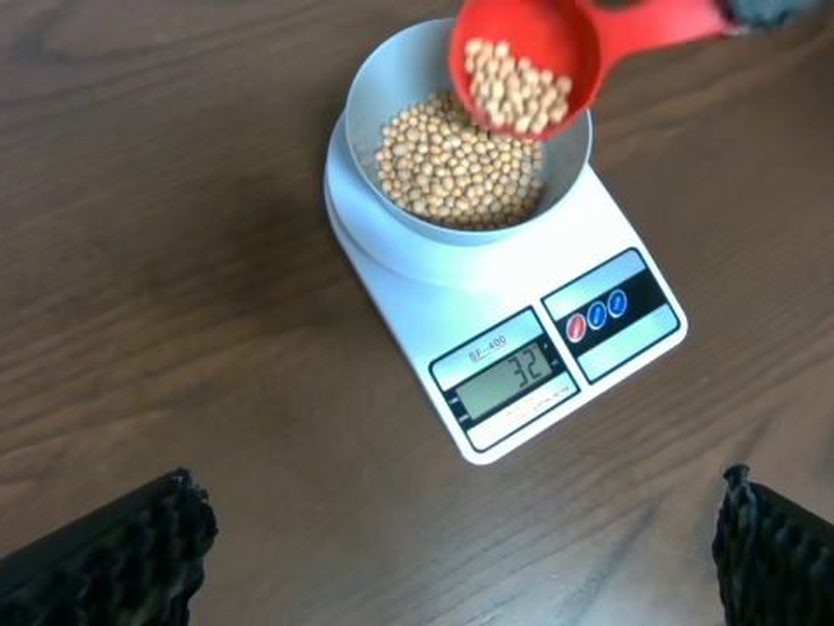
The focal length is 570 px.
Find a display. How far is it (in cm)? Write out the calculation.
Position in the image: (523, 367)
Endpoints: (464, 403), (544, 357)
Apparent size = sqrt((544 - 464)**2 + (403 - 357)**2) = 92 px
Actual size ~ 5.1 cm
Distance from the camera = focal length * actual size / apparent size = 570 * 5.1 / 92 = 31.6 cm
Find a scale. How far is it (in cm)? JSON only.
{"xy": [530, 315], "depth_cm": 31.5}
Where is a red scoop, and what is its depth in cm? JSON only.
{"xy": [574, 37], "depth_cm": 22.7}
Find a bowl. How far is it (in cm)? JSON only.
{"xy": [403, 70], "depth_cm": 29.6}
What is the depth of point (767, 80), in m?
0.400
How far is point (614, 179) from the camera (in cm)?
36.7
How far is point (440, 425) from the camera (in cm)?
31.5
